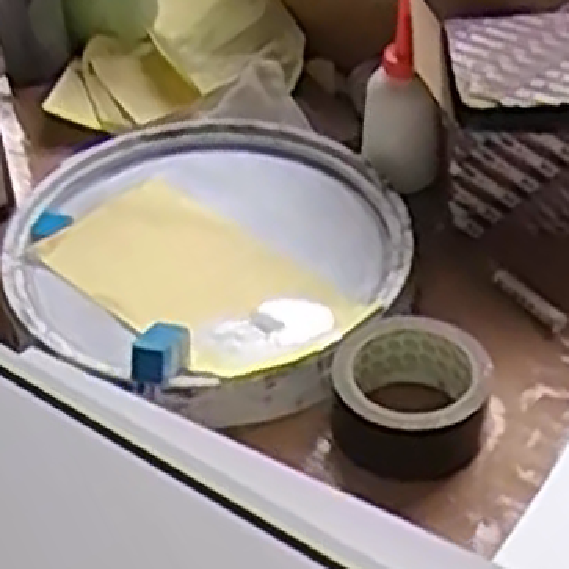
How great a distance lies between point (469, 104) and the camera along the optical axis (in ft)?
2.603

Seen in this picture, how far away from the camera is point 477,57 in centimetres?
82.3

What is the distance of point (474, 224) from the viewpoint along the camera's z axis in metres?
0.868

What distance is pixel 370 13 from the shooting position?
0.931 m

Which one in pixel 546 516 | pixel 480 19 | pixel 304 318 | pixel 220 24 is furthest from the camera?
pixel 220 24

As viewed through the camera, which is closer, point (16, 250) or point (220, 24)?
point (16, 250)

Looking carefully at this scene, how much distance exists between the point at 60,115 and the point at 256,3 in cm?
18.8

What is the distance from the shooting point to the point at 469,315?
2.838 ft

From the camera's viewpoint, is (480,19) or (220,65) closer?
(480,19)

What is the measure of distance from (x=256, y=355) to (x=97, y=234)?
0.161 meters

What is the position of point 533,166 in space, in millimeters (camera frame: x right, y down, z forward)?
(167, -79, 827)

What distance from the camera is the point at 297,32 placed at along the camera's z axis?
3.094ft

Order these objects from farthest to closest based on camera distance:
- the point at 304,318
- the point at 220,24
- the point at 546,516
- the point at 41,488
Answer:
the point at 220,24 → the point at 304,318 → the point at 546,516 → the point at 41,488

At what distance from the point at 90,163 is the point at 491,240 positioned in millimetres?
293

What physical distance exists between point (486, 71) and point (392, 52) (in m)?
0.073

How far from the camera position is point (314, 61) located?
0.967 m

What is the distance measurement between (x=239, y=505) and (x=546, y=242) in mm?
524

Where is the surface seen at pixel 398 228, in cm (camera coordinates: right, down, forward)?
(7.9, -3.9, 85.2)

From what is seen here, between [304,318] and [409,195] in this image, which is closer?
[304,318]

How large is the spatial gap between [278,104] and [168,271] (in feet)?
0.545

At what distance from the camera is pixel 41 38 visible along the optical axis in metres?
0.958

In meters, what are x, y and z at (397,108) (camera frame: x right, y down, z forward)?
(0.079, -0.123, 0.862)

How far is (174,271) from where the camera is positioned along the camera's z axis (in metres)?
0.858
